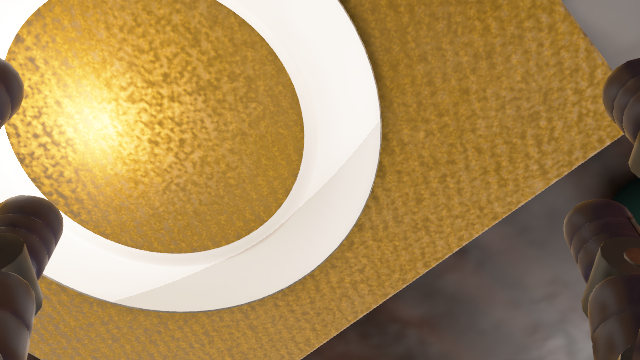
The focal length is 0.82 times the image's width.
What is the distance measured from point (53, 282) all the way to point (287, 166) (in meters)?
0.215

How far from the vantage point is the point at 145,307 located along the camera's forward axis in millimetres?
416

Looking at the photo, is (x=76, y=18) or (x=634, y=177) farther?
(x=634, y=177)

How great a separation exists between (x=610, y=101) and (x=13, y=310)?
0.512ft

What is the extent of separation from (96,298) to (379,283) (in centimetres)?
22.1

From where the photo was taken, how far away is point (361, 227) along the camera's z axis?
1.273 feet

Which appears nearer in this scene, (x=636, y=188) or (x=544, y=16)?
(x=544, y=16)

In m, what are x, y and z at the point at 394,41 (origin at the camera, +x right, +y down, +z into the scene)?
(0.045, -0.084, 0.320)

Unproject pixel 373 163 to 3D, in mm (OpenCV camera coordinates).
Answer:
(36, -11, 351)

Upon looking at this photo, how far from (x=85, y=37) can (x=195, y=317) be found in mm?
233

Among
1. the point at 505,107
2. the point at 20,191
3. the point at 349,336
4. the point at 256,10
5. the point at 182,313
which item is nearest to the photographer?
the point at 256,10

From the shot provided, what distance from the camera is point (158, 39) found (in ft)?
1.051

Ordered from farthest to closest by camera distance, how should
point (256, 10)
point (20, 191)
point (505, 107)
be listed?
1. point (20, 191)
2. point (505, 107)
3. point (256, 10)

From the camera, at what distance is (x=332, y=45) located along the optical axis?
0.313m

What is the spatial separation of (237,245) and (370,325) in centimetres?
14.2

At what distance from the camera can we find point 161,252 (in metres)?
0.401

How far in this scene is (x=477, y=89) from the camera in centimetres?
33.5

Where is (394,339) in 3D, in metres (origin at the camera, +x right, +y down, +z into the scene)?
(0.065, 0.140, 0.461)

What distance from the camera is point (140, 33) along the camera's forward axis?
319 mm

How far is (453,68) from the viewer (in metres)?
0.328

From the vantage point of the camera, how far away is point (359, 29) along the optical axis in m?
0.316

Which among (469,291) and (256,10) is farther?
(469,291)

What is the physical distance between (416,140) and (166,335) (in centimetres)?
26.6
